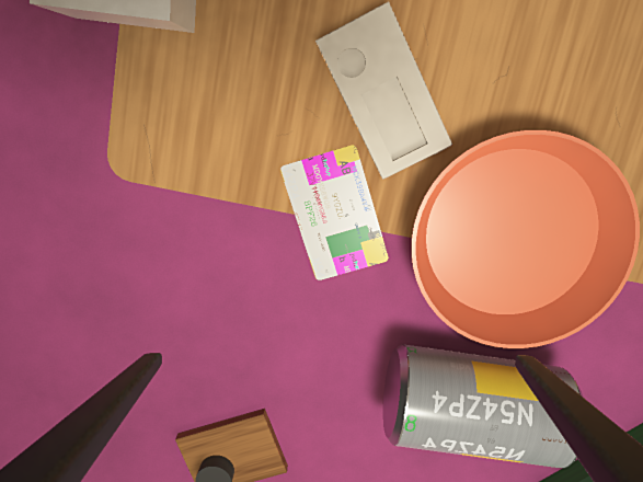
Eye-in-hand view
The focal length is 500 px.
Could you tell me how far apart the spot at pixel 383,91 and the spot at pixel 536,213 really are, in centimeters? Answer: 13
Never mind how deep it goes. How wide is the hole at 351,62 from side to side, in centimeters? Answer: 2
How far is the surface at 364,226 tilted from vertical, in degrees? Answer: 90
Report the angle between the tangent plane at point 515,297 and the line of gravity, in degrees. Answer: 90
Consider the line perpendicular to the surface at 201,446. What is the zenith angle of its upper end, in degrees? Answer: 0
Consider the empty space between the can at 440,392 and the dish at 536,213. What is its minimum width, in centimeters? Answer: 1
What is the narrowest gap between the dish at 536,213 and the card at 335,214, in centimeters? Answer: 2
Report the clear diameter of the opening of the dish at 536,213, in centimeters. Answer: 14
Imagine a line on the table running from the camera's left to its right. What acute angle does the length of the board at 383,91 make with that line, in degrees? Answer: 63
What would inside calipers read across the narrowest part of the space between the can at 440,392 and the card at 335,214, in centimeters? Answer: 6
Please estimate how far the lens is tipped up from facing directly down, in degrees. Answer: 16
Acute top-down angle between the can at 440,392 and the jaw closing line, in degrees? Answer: 9
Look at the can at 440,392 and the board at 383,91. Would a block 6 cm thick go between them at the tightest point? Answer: Yes
